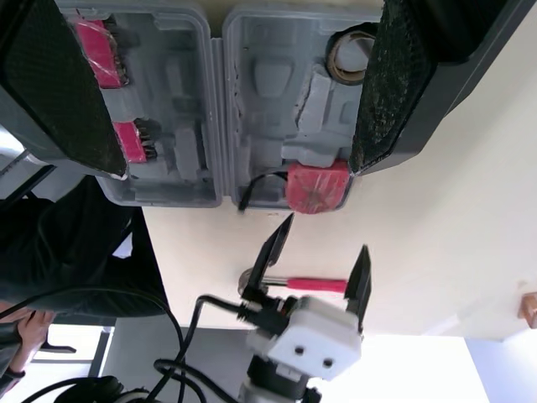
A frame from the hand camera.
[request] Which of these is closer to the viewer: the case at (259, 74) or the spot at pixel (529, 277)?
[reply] The case at (259, 74)
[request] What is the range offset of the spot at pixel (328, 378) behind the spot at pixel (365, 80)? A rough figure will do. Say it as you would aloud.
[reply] Twelve centimetres
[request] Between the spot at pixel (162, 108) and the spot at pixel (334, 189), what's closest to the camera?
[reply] The spot at pixel (162, 108)
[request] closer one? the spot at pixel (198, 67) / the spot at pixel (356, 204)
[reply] The spot at pixel (198, 67)
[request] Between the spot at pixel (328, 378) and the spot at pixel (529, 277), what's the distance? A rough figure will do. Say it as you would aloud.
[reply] Fifty-three centimetres
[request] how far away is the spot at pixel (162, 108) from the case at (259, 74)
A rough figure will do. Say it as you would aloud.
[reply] Eight centimetres
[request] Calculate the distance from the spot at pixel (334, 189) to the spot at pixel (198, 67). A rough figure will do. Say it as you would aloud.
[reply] Sixteen centimetres
